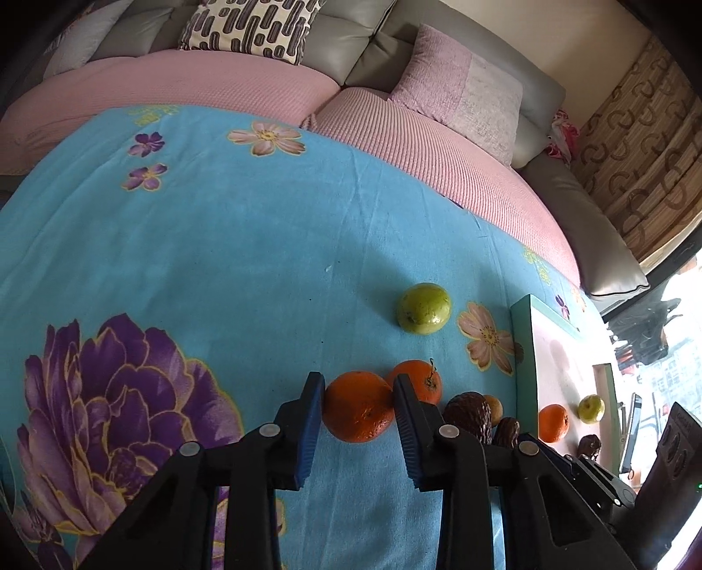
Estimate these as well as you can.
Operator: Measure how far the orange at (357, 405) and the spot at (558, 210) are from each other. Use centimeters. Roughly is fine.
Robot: 90 centimeters.
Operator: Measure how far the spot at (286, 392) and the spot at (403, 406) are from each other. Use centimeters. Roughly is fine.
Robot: 7 centimeters.
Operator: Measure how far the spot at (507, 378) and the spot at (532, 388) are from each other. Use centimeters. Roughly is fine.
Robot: 3 centimeters.
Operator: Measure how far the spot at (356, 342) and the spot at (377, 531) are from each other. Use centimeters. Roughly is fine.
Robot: 12 centimeters.
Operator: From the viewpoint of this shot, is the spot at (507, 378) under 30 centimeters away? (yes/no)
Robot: Yes.
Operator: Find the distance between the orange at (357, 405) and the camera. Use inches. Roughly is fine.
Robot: 4 inches.
